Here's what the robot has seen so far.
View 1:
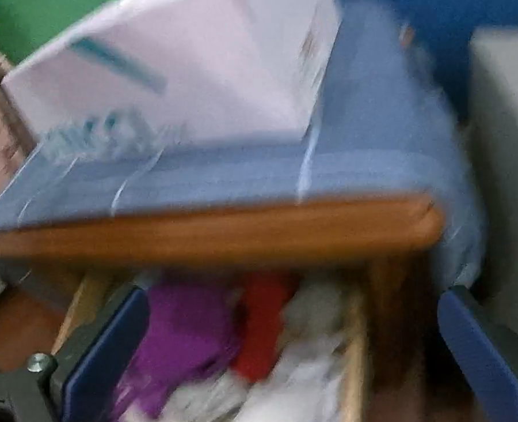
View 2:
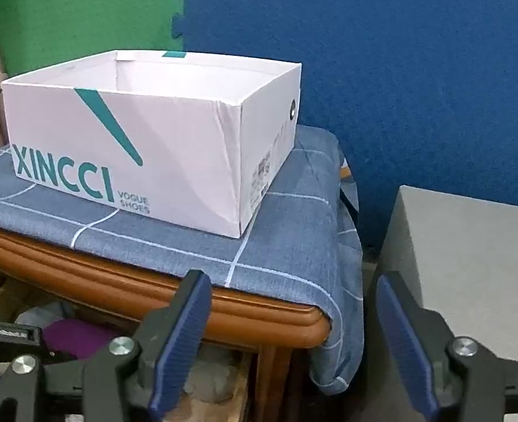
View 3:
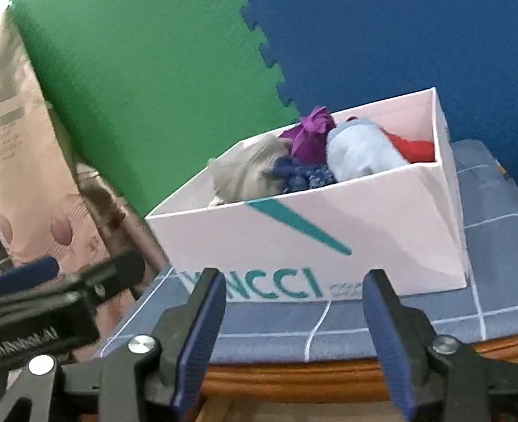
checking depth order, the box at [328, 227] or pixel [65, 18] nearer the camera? The box at [328, 227].
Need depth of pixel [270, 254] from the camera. About 30.8 centimetres.
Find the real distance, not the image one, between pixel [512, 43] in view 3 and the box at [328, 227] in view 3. About 42.8 centimetres.
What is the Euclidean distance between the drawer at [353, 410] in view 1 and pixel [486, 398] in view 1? About 20.6 centimetres.
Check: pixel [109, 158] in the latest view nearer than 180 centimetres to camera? Yep.
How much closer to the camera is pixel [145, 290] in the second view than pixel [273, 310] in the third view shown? 8.4 centimetres.
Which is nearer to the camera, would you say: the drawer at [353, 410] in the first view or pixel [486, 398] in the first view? Pixel [486, 398] in the first view.
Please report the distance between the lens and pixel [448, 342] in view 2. About 7.7 centimetres.
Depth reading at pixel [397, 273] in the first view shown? About 24.4 centimetres.
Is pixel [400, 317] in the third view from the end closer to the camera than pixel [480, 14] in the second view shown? Yep.
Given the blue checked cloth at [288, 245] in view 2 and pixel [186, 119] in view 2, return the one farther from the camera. The blue checked cloth at [288, 245] in view 2.
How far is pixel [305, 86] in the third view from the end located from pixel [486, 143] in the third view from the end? About 25.3 centimetres.
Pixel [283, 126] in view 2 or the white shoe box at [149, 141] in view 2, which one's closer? The white shoe box at [149, 141] in view 2.
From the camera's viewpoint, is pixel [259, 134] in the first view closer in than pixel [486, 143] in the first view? Yep.
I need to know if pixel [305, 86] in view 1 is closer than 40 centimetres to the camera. Yep.
